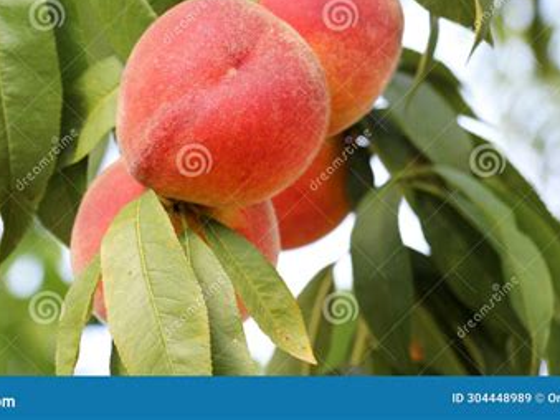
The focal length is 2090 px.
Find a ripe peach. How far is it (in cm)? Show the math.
Position in the image: (220, 105)
Opposite edges: (131, 172), (303, 40)
Size in the image = sqrt((303 - 131)^2 + (172 - 40)^2) = 217 px
Real size: about 7.2 cm
Depth = focal length * real size / size in the image = 2090 * 7.2 / 217 = 69.3 cm
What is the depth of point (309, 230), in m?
0.825
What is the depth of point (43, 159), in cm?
72.6
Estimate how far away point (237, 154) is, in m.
0.684
